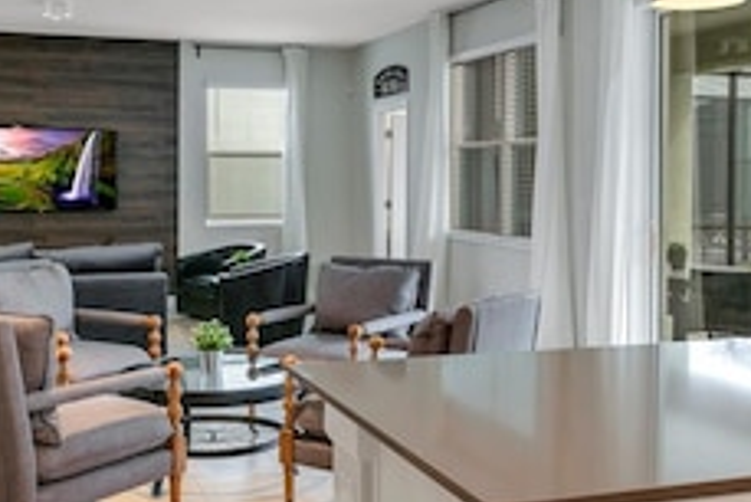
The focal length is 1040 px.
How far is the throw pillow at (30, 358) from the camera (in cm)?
342.0
